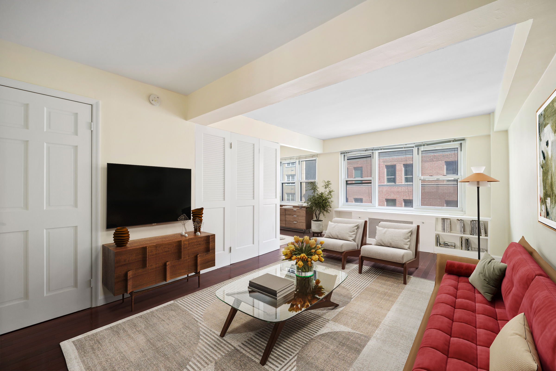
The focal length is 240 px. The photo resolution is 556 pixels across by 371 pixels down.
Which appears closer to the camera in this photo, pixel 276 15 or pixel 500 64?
pixel 276 15

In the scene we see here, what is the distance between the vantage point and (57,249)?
8.14 feet

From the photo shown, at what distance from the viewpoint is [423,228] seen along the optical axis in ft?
16.5

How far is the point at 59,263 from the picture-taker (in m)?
2.49

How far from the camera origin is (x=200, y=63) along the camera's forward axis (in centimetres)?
266

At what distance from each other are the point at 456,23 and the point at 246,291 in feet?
8.31

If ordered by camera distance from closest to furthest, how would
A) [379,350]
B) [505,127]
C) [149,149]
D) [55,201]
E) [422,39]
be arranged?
[422,39], [379,350], [55,201], [149,149], [505,127]

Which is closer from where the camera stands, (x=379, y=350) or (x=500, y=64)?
(x=379, y=350)

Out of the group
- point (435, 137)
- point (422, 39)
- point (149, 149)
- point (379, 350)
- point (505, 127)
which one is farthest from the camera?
point (435, 137)

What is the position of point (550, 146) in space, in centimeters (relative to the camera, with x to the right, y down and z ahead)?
(201, -29, 179)

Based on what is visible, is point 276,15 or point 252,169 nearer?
point 276,15

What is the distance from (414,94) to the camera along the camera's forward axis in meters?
3.42

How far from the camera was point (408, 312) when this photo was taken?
2553mm

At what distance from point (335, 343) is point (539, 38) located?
263 centimetres

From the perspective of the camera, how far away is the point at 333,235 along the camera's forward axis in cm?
437

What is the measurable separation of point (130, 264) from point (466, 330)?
117 inches

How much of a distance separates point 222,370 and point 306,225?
521 centimetres

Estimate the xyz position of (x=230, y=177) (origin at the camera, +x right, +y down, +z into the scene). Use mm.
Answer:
(-817, -146, 4191)

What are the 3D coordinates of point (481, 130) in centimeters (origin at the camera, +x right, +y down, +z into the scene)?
(370, -99, 441)

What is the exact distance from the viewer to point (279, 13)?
6.17 feet

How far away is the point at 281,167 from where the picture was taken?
8203 millimetres

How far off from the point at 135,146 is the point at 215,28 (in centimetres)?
180

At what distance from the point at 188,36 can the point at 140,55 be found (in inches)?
26.7
